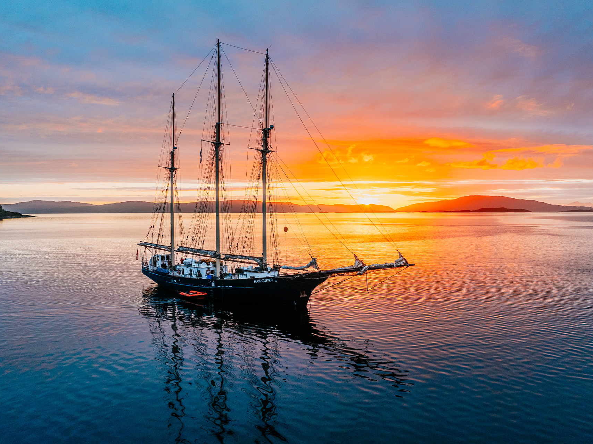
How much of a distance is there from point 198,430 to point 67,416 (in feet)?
27.6

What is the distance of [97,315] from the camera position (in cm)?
4370

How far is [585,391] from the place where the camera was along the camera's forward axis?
76.0 feet

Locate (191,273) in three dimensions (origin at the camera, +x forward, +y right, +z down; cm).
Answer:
(5339, -1599, 784)

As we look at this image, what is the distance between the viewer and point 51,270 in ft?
254

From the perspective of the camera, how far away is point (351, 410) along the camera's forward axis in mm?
21626

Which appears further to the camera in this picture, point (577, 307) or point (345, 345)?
point (577, 307)

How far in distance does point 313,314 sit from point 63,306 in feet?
112

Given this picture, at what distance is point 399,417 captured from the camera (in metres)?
20.8

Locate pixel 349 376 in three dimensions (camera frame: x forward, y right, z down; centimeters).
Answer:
(2633, 403, 1174)

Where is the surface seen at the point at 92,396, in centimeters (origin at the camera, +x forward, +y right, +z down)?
(2332, -1352, 1162)

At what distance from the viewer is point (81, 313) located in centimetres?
4434

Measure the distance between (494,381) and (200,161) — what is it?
137 feet

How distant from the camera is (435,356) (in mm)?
29164

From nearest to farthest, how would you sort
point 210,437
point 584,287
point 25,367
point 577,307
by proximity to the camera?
point 210,437
point 25,367
point 577,307
point 584,287

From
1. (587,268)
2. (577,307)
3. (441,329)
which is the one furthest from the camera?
(587,268)

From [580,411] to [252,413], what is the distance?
2015 cm

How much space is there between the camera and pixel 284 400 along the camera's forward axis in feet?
75.3

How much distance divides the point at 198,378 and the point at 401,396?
14.7m

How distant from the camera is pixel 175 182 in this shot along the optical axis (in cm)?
6460

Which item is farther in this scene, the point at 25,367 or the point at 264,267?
the point at 264,267

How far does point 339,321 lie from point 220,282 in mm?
17115

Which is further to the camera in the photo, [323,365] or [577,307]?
[577,307]
